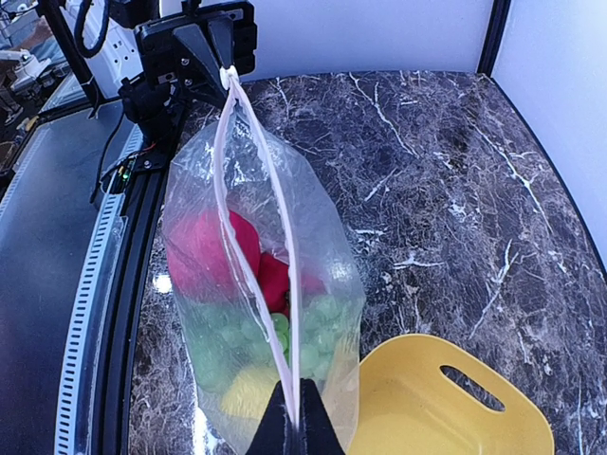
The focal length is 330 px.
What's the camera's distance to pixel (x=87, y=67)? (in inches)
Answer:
~25.0 in
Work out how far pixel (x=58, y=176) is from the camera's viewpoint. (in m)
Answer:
~0.582 m
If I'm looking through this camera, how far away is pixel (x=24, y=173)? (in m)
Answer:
~0.613 m
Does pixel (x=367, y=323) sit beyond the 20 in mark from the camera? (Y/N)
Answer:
N
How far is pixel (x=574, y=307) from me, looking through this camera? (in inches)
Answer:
~13.1 in
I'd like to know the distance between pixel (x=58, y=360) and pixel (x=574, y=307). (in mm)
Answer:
~751 mm
